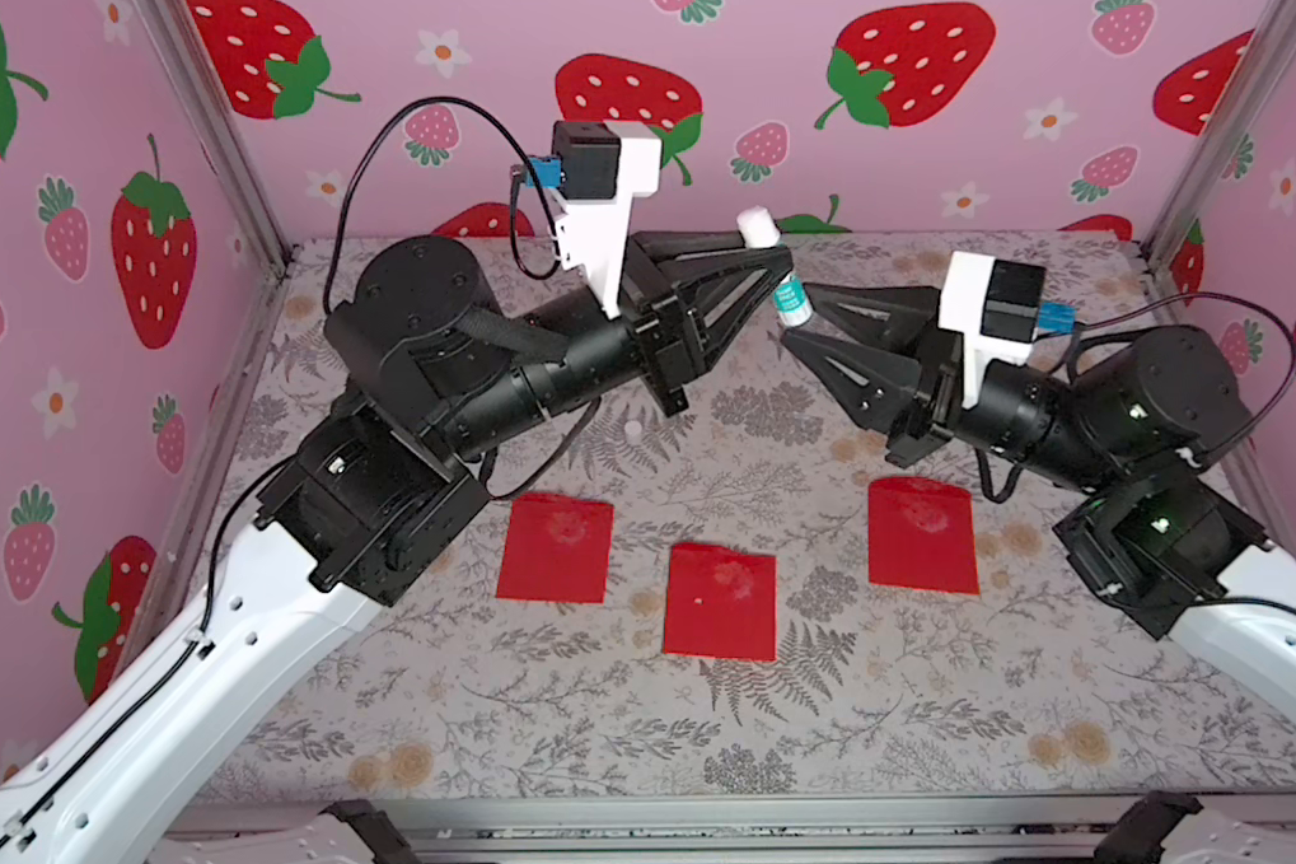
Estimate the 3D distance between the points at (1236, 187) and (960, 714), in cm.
72.8
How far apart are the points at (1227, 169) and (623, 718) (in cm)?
95.7
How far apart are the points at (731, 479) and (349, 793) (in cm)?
47.4
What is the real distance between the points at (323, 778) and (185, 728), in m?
0.492
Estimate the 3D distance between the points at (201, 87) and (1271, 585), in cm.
108.8
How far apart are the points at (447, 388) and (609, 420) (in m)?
0.647
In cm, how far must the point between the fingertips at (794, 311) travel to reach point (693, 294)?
9.4
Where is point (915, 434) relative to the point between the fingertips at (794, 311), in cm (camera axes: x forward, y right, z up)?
-0.6, 6.9, -7.2
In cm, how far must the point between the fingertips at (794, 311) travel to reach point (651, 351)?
12.6
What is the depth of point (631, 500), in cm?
100.0
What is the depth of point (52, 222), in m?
0.828
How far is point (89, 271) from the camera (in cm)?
88.1
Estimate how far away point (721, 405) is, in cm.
108.7
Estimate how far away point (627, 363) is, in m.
0.480
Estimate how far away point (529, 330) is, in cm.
47.4
